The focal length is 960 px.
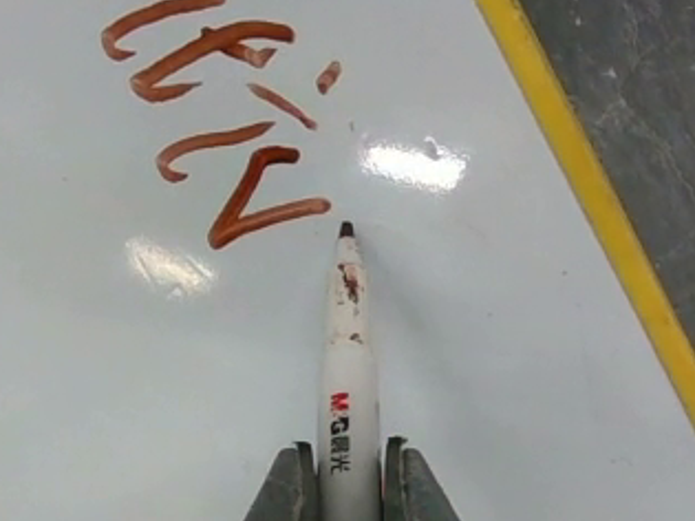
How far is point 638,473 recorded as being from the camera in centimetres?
19.2

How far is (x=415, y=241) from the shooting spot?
0.615ft

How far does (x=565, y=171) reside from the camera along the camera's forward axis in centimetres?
17.6

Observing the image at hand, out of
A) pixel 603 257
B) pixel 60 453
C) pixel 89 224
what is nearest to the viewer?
pixel 603 257

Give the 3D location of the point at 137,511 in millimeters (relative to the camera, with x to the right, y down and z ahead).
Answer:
(-51, 61, 228)

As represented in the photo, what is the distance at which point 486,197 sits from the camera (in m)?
0.181

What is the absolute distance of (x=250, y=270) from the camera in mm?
198

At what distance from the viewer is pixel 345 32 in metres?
0.177

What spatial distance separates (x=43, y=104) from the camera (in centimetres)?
19.7

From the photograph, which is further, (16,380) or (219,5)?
(16,380)

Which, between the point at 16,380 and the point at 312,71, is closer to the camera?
the point at 312,71

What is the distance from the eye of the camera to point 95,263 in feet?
0.679

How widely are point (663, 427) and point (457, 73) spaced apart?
0.080 metres

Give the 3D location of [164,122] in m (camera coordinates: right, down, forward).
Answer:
(-0.036, -0.027, 0.192)

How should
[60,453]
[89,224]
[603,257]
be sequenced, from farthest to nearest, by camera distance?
[60,453], [89,224], [603,257]

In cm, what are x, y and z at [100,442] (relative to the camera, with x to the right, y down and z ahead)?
(-5.8, 4.3, 22.3)

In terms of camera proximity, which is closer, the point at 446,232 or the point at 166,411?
the point at 446,232

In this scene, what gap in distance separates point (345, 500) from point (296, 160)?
87 millimetres

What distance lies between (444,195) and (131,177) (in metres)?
0.064

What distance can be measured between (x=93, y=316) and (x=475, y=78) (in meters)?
0.098

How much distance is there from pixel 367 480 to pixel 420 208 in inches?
2.91

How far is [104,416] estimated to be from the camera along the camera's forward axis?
0.723 feet

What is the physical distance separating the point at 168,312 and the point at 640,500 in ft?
0.353
